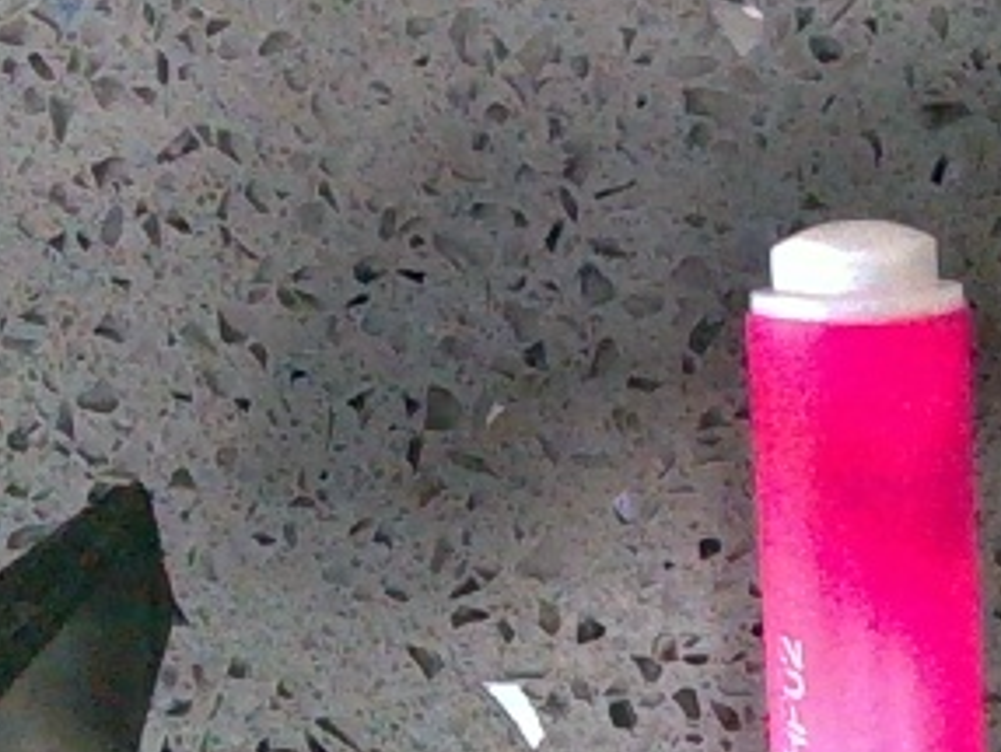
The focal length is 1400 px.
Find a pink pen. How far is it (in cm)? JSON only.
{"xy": [862, 456], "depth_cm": 9.2}
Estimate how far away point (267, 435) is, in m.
0.11
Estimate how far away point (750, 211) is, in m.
0.11
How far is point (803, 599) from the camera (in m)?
0.10
